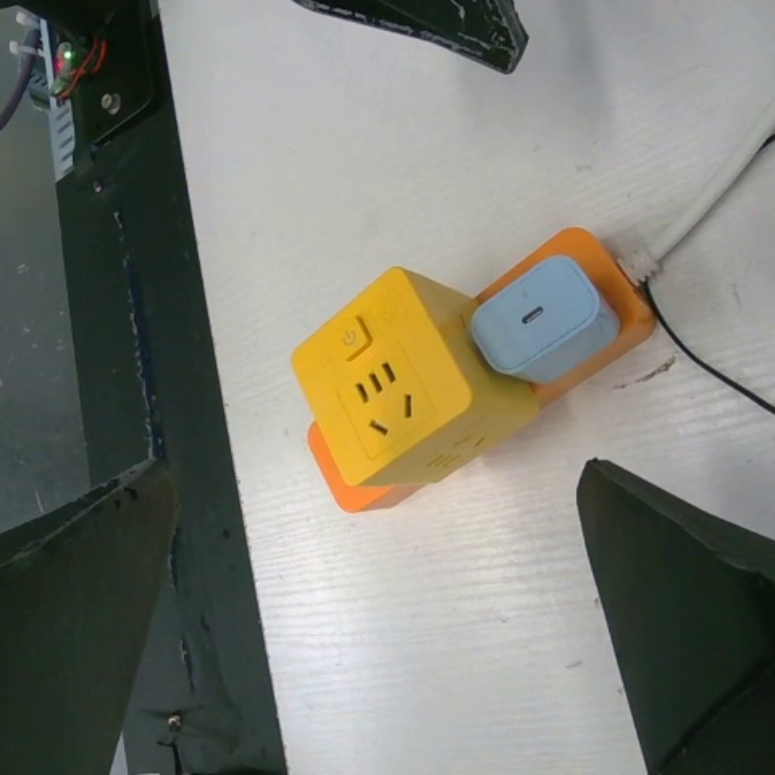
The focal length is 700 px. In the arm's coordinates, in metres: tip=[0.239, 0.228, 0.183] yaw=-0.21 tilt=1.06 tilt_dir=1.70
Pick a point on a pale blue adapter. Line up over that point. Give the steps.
Pale blue adapter: pixel (546, 322)
Spot straight below the gripper: (586, 465)
Error right in the picture ≈ 0.007 m (as if seen from straight overhead; perspective puts the point's pixel left of the landing spot)
Error up in the picture ≈ 0.049 m
Picture right, in the arm's axes = (cos(yaw), sin(yaw)) = (cos(-0.21), sin(-0.21)) = (0.978, -0.208)
Picture up, in the arm's axes = (-sin(yaw), cos(yaw)) = (0.208, 0.978)
Move = error right × picture right + error up × picture up = 0.007 × (0.978, -0.208) + 0.049 × (0.208, 0.978) = (0.017, 0.046) m
Goal = tip + move = (0.239, 0.228) + (0.017, 0.046) = (0.256, 0.274) m
Distance to move = √(0.017² + 0.046²) = 0.049 m
Lined up already (within 0.02 m)? 0.049 ≥ 0.02, so no
